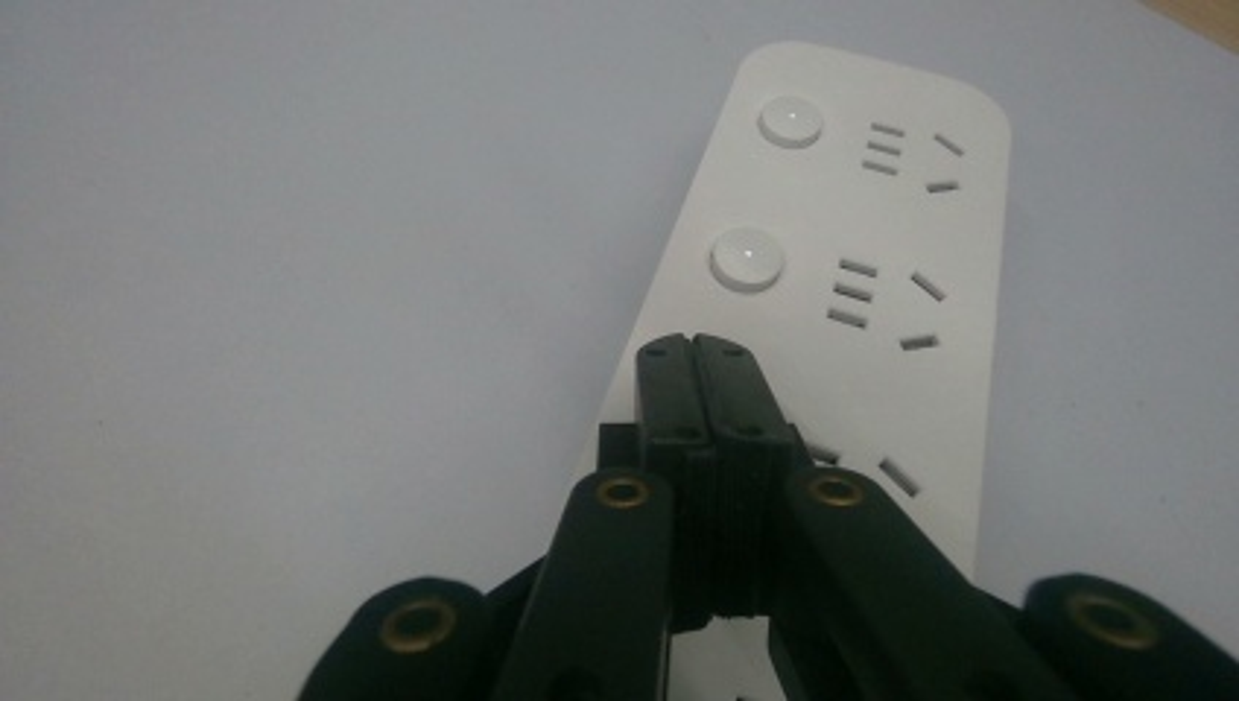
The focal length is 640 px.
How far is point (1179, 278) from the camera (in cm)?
17.1
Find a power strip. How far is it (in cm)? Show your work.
Position in the image: (831, 255)
Opposite edges: (682, 214), (991, 339)
Span in the image = √((991 − 682)² + (339 − 214)²) = 333 px
Physical span ≈ 6.6 cm
Depth = focal length × physical span / span in the image = 640 × 6.6 / 333 = 12.7 cm
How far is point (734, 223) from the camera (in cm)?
13.5
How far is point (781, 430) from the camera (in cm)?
7.6
